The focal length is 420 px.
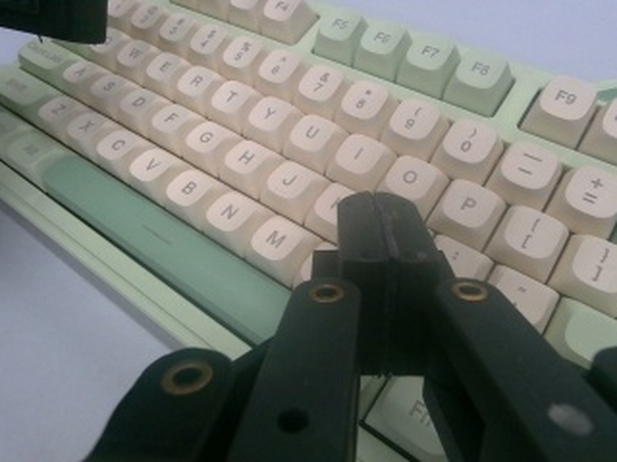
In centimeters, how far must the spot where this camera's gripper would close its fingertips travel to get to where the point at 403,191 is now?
2.6

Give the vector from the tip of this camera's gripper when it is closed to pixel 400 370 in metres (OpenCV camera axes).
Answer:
(0.000, 0.019, -0.032)

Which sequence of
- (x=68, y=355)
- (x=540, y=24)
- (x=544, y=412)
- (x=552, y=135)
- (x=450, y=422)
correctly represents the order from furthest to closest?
(x=540, y=24), (x=68, y=355), (x=552, y=135), (x=450, y=422), (x=544, y=412)

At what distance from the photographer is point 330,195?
12.8 cm

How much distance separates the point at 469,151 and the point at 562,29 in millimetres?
121

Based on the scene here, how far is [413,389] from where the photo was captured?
9.8cm

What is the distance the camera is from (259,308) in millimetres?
119

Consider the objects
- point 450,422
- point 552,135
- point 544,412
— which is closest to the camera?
point 544,412

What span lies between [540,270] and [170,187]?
115 millimetres

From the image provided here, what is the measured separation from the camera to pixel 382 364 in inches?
3.11

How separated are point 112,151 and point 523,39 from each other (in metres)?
0.186

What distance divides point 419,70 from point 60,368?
0.522ft

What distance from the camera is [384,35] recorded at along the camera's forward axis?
5.84 inches

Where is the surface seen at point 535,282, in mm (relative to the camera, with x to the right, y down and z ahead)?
(59, 13, 104)

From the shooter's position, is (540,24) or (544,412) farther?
(540,24)

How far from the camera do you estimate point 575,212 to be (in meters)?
0.108

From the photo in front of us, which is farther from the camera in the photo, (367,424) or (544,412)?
(367,424)

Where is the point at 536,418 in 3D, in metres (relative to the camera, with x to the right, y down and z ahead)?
(0.026, 0.021, 0.045)

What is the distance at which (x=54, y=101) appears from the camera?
0.175 m

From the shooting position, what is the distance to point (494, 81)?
0.424 ft

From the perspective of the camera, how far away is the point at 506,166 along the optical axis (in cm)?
11.7

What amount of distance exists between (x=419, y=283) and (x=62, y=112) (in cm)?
16.0

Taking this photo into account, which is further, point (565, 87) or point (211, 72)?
point (211, 72)

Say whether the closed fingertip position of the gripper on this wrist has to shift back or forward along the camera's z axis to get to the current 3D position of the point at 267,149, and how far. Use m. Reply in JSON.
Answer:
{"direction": "forward", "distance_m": 0.032}

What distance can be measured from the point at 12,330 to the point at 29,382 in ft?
0.075

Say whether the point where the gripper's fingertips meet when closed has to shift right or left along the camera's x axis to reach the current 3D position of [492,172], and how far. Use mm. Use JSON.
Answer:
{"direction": "right", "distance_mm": 38}

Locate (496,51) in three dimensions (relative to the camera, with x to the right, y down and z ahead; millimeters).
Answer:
(89, -85, 190)
